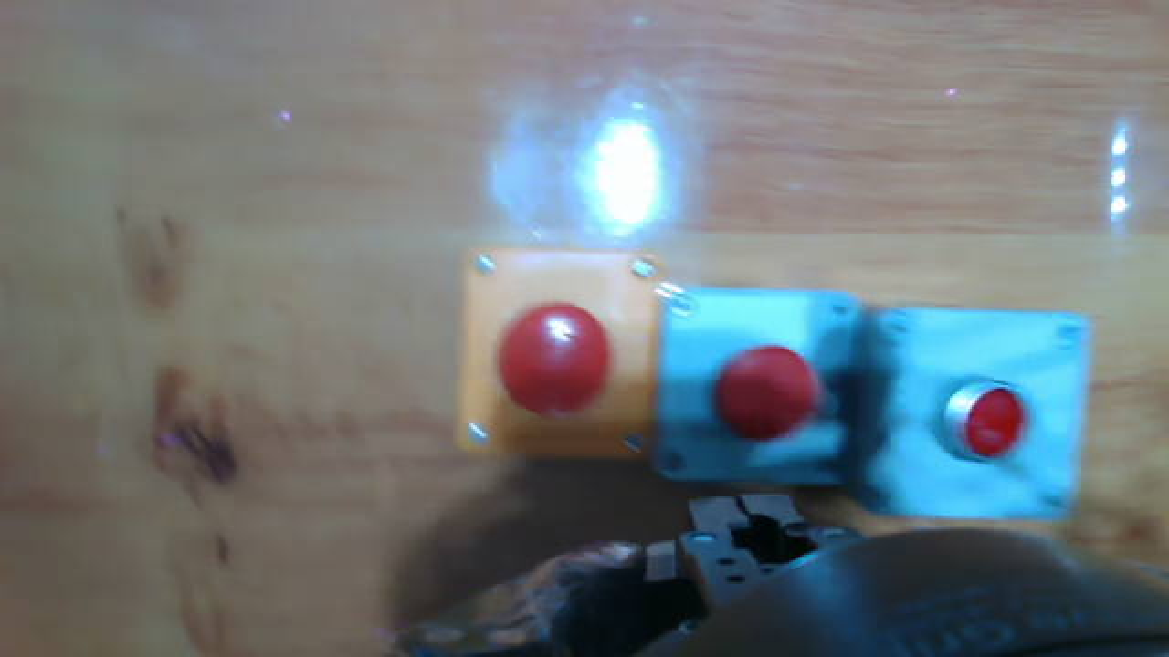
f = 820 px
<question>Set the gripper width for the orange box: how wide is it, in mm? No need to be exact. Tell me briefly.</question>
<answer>Around 70mm across.</answer>
